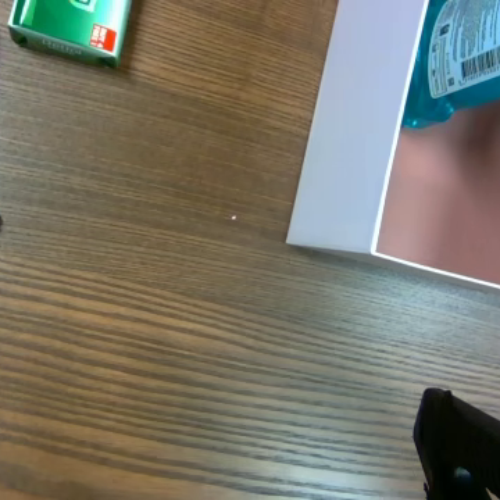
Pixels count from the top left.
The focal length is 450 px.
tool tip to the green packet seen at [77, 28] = 21.2 cm
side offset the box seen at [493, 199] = right 21.8 cm
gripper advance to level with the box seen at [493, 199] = 24.6 cm
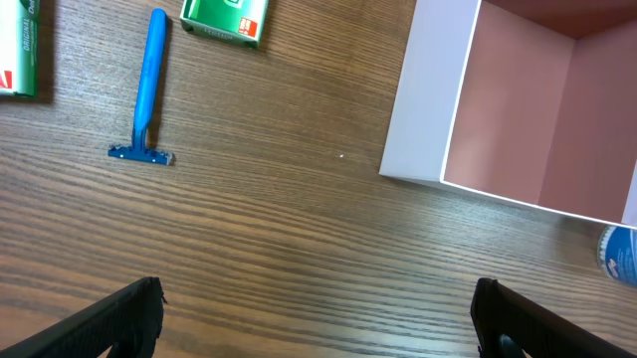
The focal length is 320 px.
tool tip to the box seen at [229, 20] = 21.2 cm
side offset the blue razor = left 13.4 cm
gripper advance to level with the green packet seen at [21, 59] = 15.0 cm
